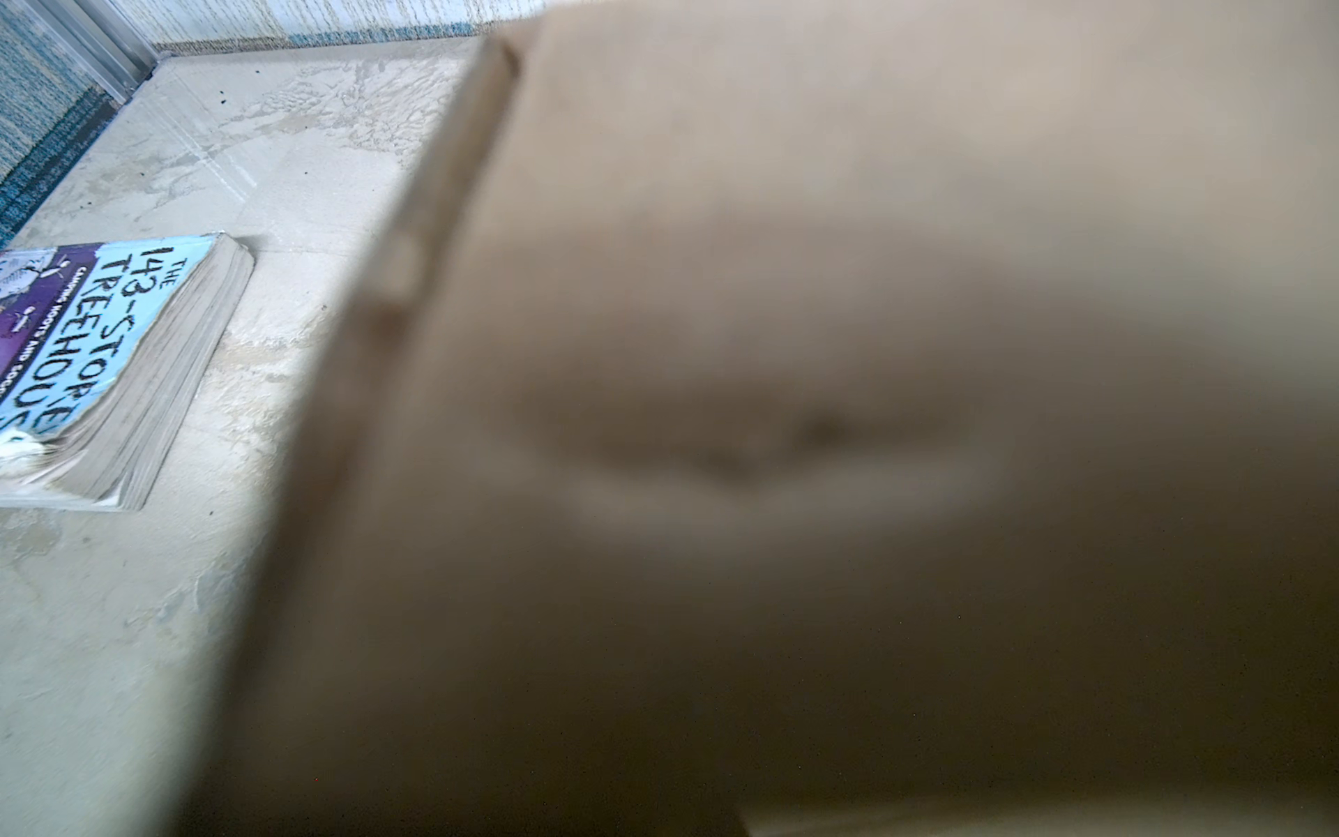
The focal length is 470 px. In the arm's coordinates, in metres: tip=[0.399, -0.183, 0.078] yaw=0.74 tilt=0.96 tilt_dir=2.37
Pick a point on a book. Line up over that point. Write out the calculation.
Book: pixel (118, 312)
Where the gripper would land: (655, 673)
Error right in the image ≈ -0.243 m
Error up in the image ≈ 0.139 m
Image right, in the arm's axes = (cos(yaw), sin(yaw)) = (cos(0.74), sin(0.74)) = (0.738, 0.674)
Image up, in the arm's axes = (-sin(yaw), cos(yaw)) = (-0.674, 0.738)
Move = error right × image right + error up × image up = -0.243 × (0.738, 0.674) + 0.139 × (-0.674, 0.738) = (-0.273, -0.061) m
New position = tip + move = (0.399, -0.183) + (-0.273, -0.061) = (0.126, -0.244) m
Distance to move = √((-0.273)² + (-0.061)²) = 0.280 m
Already lined up (within 0.02 m)? 0.280 ≥ 0.02, so no
